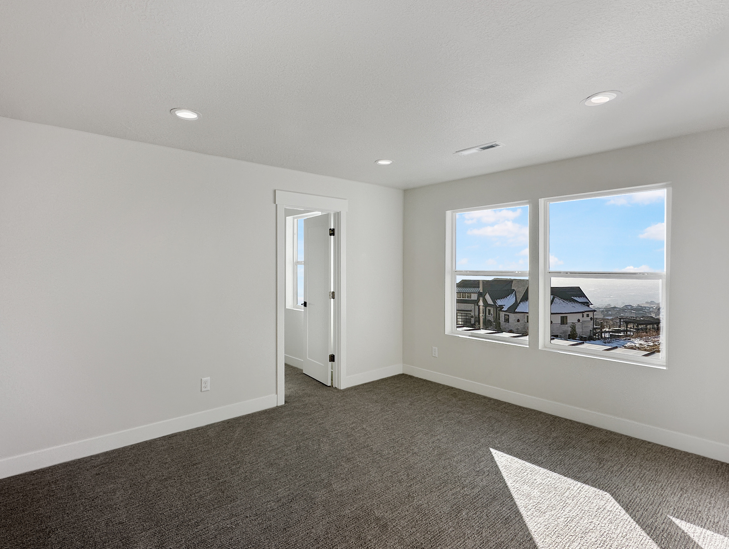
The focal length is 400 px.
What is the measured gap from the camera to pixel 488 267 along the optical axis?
14.6 feet

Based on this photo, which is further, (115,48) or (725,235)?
(725,235)

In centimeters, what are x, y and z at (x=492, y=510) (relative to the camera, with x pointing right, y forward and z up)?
(75, 227, -137)

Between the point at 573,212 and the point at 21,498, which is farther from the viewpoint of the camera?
the point at 573,212

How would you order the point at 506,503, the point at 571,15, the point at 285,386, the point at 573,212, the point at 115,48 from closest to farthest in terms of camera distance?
the point at 571,15 → the point at 115,48 → the point at 506,503 → the point at 573,212 → the point at 285,386

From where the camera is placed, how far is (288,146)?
3353 millimetres

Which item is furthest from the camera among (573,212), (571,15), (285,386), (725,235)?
(285,386)

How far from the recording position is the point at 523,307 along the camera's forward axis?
4.10 metres

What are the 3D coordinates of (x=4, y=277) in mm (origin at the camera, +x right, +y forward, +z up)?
(-2404, 2786, -23)

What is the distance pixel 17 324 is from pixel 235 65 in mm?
2342

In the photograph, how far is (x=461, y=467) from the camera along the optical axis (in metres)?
2.78

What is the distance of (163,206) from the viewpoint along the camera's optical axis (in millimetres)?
3405

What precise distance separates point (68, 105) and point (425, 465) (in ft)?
10.9

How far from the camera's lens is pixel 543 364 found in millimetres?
3820

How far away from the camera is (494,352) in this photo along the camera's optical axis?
4.25 meters

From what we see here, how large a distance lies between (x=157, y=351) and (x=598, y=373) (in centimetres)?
379

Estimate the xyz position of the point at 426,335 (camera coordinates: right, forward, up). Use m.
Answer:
(0.79, 4.98, -0.77)

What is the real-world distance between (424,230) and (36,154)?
3.70 meters

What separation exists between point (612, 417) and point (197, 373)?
3640 millimetres

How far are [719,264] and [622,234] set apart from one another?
0.72 metres

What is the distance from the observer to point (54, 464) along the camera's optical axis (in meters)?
2.94

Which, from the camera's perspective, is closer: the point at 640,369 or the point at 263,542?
the point at 263,542

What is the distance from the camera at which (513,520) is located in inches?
85.6
